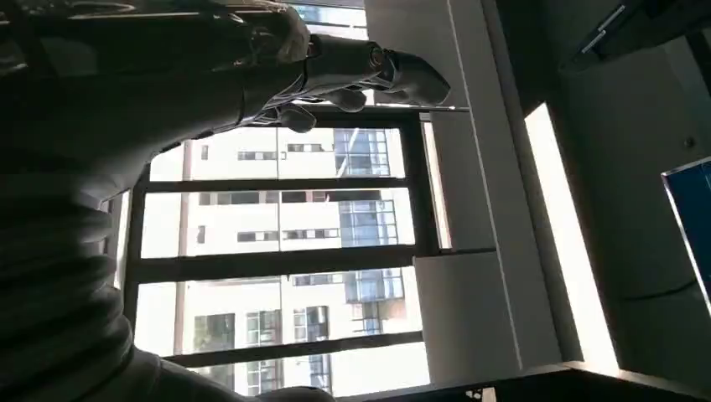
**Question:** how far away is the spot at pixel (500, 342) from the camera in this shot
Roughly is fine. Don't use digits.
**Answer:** two hundred thirty centimetres

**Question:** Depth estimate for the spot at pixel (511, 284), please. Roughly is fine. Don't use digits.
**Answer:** two hundred forty-one centimetres

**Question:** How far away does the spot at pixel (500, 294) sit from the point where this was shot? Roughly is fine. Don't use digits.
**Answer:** two hundred forty centimetres

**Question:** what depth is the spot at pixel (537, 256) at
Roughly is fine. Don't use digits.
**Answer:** two hundred fifty centimetres

